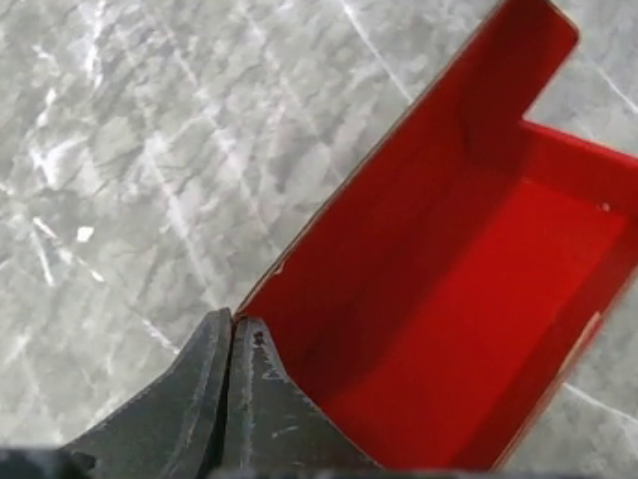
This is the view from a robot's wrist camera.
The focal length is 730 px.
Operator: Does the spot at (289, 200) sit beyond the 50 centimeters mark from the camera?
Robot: no
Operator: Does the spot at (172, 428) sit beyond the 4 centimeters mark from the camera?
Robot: yes
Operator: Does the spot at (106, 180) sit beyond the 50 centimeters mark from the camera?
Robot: no
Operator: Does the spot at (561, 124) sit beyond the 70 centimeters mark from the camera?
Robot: no
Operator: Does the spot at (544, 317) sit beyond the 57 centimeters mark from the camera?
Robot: no
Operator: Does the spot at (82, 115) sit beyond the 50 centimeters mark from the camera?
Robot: no
